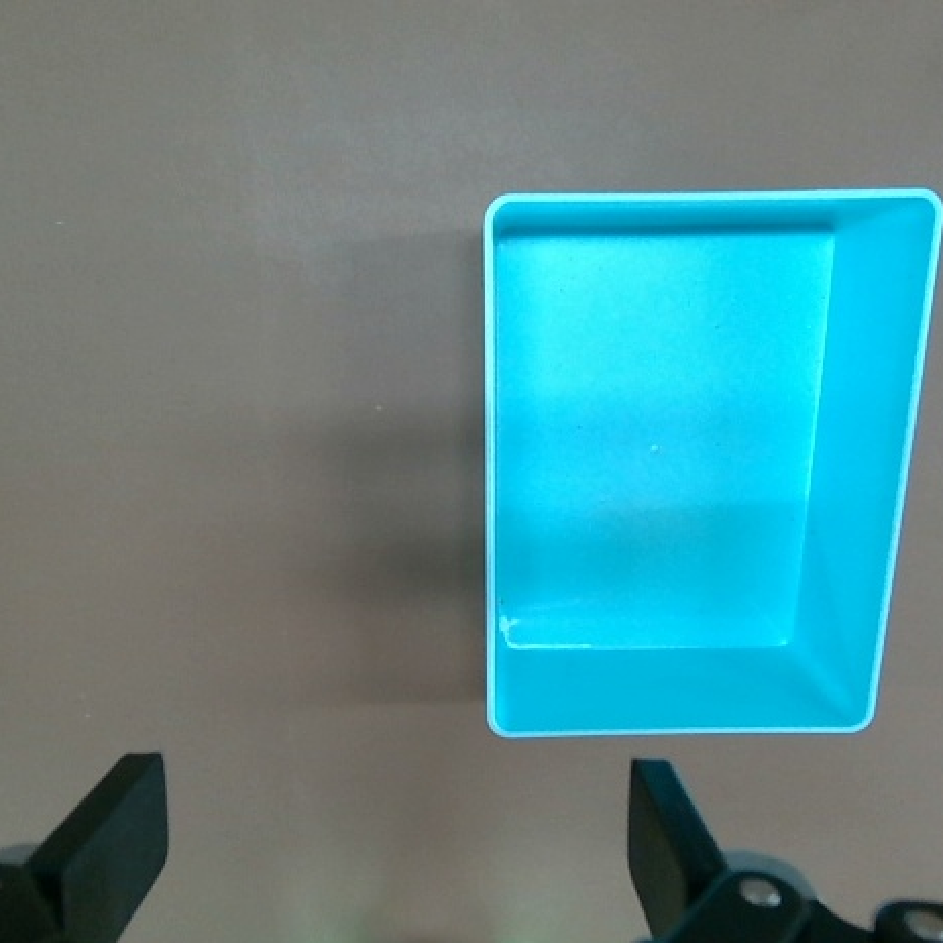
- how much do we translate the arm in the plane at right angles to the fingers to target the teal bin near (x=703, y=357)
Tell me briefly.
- Shift 180 mm to the right and 107 mm up.
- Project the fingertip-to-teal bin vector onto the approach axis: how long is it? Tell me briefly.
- Around 378 mm to go.
